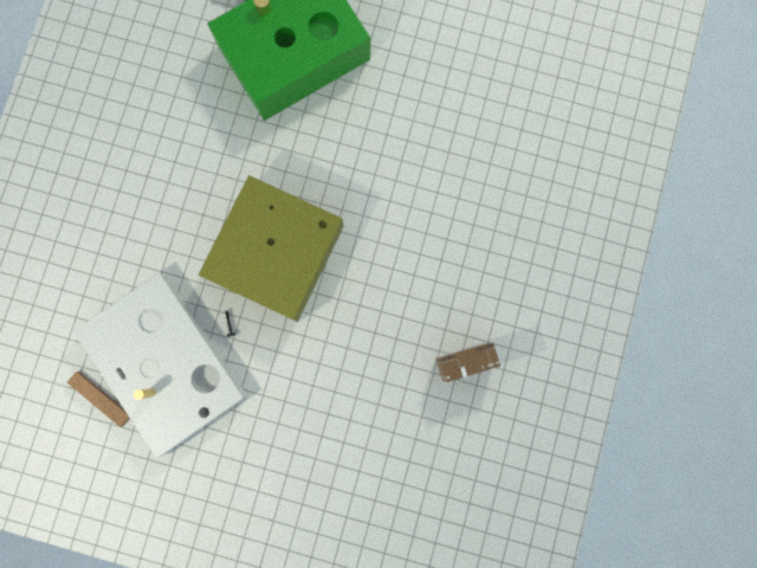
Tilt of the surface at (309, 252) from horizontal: 0°
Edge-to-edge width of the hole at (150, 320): 1.3 inches
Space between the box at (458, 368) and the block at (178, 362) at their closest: 10.2 inches
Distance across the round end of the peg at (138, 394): 0.5 inches
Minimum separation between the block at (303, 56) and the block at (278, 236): 3.7 inches
